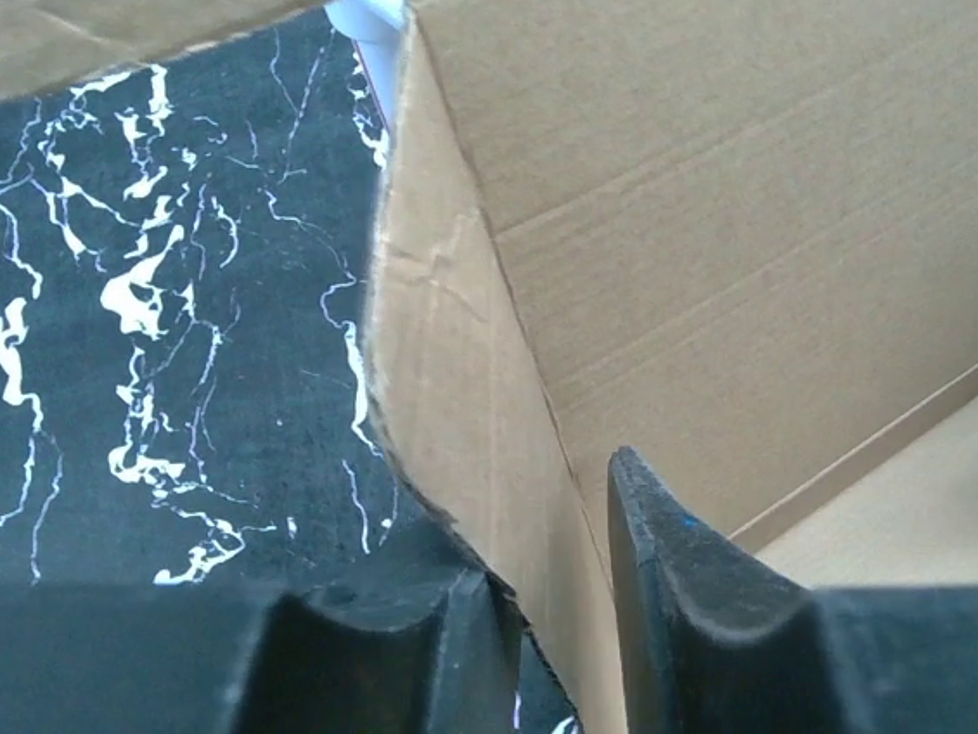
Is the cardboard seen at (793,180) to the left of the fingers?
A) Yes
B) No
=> B
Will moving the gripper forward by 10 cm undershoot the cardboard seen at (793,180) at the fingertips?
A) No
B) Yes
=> A
